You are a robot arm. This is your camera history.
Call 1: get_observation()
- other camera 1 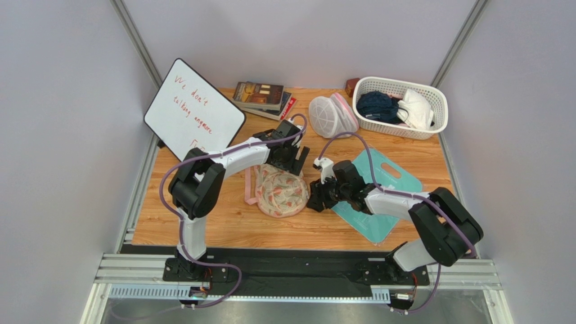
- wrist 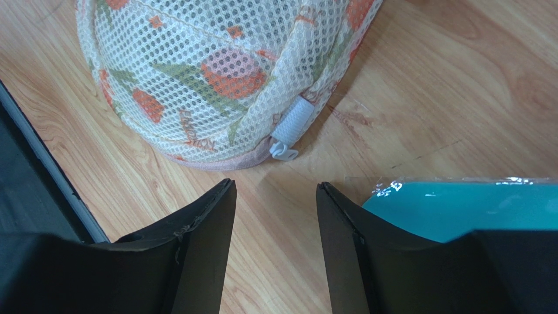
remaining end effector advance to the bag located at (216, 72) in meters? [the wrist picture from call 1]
0.025 m
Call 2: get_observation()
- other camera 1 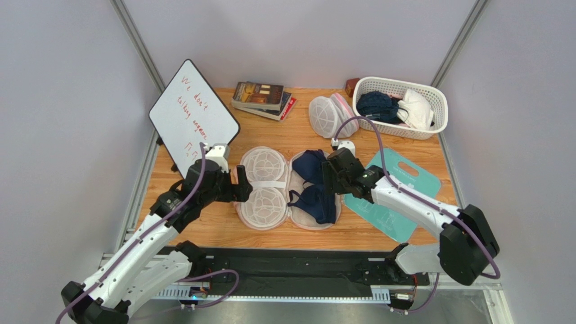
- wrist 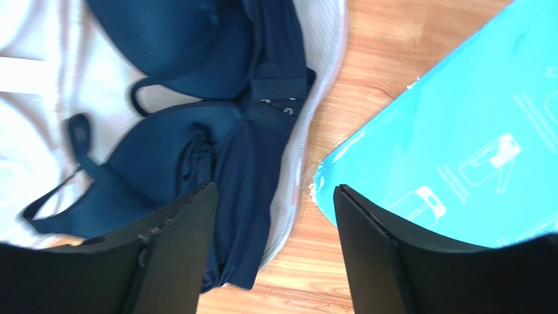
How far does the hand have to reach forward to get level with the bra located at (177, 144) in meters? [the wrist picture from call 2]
0.052 m
